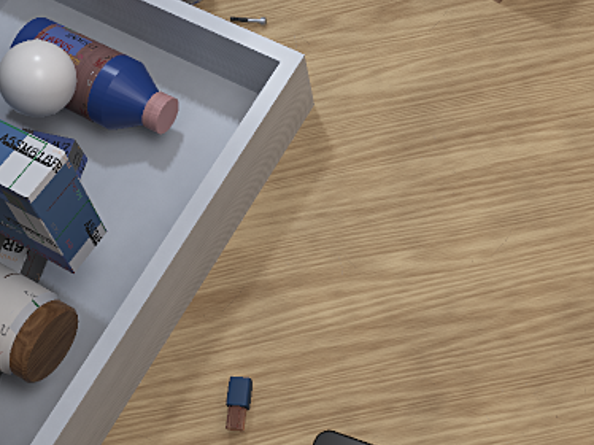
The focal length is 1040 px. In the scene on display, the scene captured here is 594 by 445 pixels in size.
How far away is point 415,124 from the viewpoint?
80.4 cm

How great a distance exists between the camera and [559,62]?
810 millimetres

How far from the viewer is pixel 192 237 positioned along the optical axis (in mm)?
716

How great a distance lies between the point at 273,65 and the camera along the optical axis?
0.76 m

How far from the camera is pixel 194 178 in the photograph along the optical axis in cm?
80.3

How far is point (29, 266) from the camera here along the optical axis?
763 millimetres
